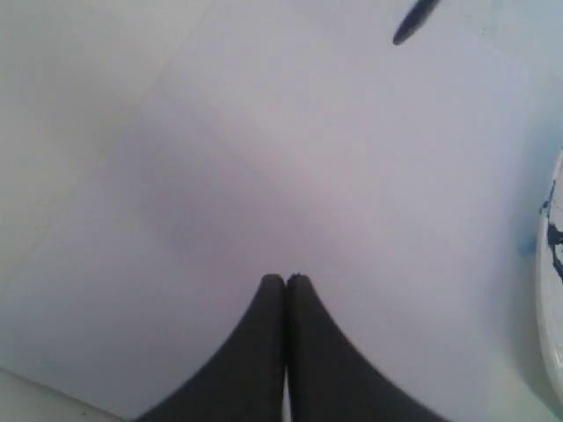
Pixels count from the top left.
**Question:** is the surface at (95, 93) nearer to camera compared to the surface at (494, 274)
Answer yes or no.
**Answer:** yes

**Question:** Distance, the surface at (356, 283) to the surface at (63, 24)?
**Answer:** Around 7.6 inches, point to point.

**Question:** Need the farther of the surface at (356, 283) and the surface at (424, 52) from the camera.
**Answer:** The surface at (424, 52), I'd say.

**Question:** Tell me how far into the scene the surface at (103, 27) sits, measured from the camera.
**Answer:** Maybe 8.7 inches.

**Question:** Can you tell me which is farther away, the surface at (63, 24) or the surface at (457, 31)?
**Answer:** I'd go with the surface at (457, 31).

